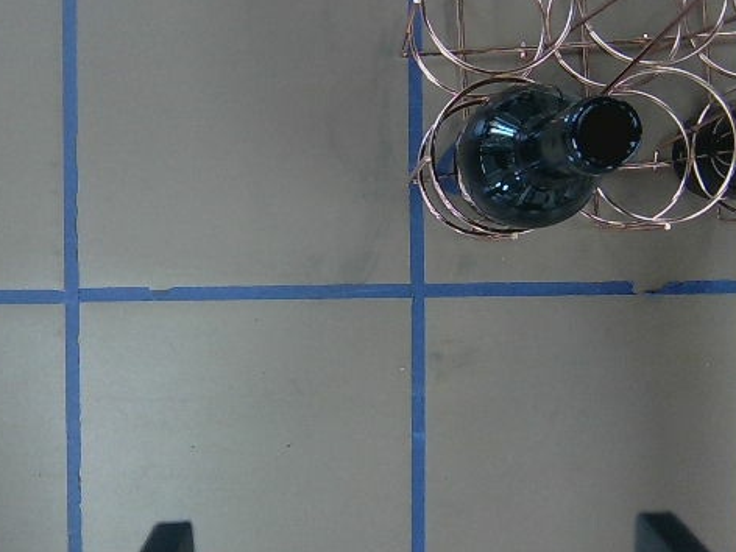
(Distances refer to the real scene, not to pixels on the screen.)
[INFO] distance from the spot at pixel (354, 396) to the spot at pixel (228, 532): 13.3 cm.
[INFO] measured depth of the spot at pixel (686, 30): 51.2 cm.
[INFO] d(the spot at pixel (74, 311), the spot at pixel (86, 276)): 2.6 cm.
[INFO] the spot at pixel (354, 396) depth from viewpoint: 51.6 cm.
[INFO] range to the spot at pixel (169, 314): 51.0 cm.
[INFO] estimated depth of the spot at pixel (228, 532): 51.7 cm.
